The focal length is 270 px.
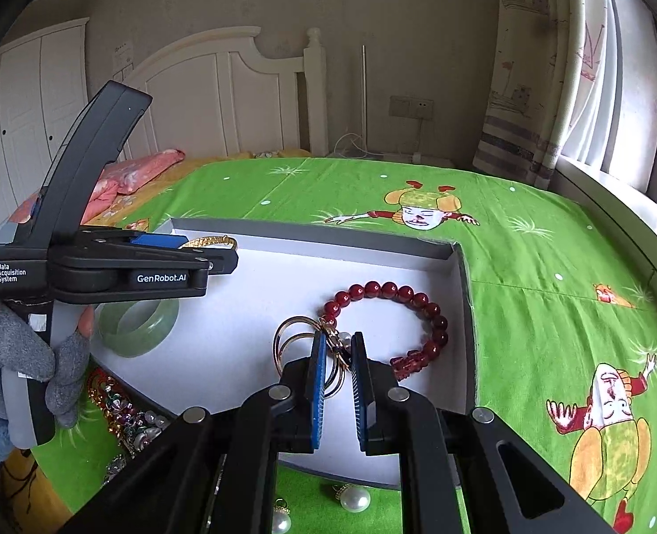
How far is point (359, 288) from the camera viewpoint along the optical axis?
0.189m

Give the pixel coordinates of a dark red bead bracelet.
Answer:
[397,292]

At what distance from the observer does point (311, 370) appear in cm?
8.7

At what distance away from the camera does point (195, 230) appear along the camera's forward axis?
0.261 m

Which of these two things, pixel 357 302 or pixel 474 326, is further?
pixel 357 302

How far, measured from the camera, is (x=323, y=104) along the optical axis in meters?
0.968

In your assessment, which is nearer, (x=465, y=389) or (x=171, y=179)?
(x=465, y=389)

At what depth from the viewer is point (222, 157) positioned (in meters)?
1.195

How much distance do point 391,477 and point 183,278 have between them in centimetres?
14.4

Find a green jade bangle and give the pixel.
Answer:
(136, 336)

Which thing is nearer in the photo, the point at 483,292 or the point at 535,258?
the point at 483,292

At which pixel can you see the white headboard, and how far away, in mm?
(220, 97), 1039 mm

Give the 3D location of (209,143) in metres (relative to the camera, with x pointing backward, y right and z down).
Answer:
(-1.205, -0.611, -0.633)

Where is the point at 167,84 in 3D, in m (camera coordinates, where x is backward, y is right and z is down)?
(-1.025, -0.868, -0.980)

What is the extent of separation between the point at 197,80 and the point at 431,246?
1.406m

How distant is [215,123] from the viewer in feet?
3.711

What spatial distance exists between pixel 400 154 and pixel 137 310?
1.046 m

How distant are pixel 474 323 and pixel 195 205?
1.247 feet

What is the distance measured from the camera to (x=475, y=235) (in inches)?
10.19

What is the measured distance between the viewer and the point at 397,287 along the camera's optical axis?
0.659 feet
